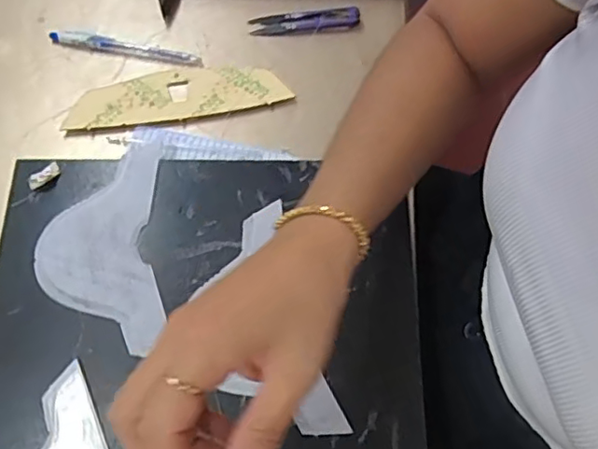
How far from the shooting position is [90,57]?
0.534m

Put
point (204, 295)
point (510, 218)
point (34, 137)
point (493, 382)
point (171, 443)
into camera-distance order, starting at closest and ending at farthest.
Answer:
point (171, 443), point (204, 295), point (510, 218), point (493, 382), point (34, 137)

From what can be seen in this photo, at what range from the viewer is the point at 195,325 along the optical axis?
0.830ft

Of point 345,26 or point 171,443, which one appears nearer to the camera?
point 171,443

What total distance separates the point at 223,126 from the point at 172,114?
0.145 feet

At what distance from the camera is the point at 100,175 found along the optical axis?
46.1cm

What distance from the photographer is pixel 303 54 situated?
53.6cm

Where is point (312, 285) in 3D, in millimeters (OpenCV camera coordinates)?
(6, 28, 272)

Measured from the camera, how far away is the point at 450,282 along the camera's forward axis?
465mm

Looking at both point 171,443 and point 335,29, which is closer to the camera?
point 171,443

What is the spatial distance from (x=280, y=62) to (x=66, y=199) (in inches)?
8.54

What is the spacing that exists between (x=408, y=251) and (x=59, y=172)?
0.273 m

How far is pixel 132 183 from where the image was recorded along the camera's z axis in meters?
0.456

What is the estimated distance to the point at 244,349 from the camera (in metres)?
0.248

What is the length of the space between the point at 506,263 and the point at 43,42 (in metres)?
0.450

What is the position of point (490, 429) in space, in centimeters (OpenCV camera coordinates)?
(14.0, 15.0, 42.8)

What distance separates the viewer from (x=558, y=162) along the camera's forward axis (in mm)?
265

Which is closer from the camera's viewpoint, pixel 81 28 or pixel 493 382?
pixel 493 382

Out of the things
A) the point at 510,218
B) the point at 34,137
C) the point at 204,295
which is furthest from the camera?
the point at 34,137

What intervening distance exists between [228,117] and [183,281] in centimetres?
15.6

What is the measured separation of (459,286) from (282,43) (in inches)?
10.52

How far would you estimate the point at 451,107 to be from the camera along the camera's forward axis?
0.383 metres

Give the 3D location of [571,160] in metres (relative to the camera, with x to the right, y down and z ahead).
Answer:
(0.119, -0.028, 0.259)
